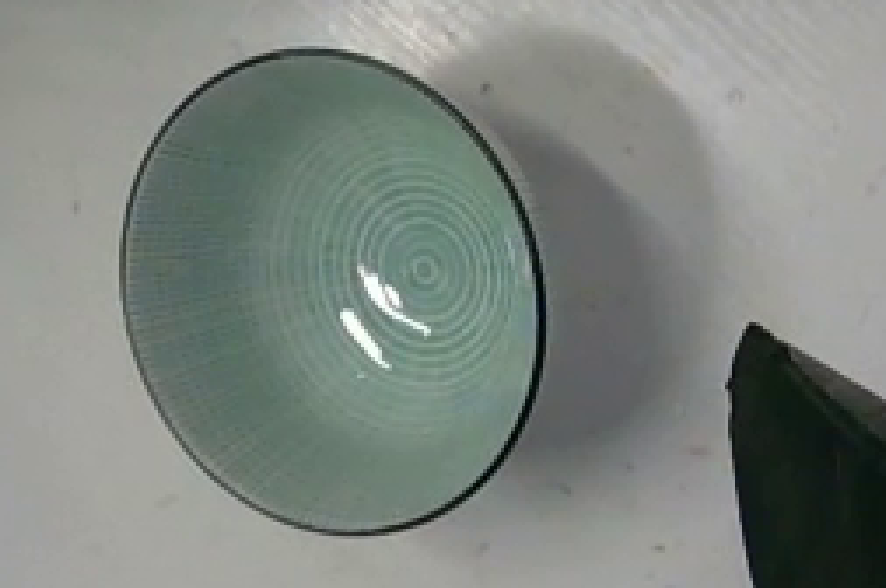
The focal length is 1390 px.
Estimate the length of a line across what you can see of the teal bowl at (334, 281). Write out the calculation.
True span: about 11.2 cm
Edge pixels: (332, 50), (332, 533)
Span in the image = 533 - 50 = 483 px
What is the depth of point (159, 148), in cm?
33.2
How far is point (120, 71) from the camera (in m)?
0.411
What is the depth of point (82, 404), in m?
0.433
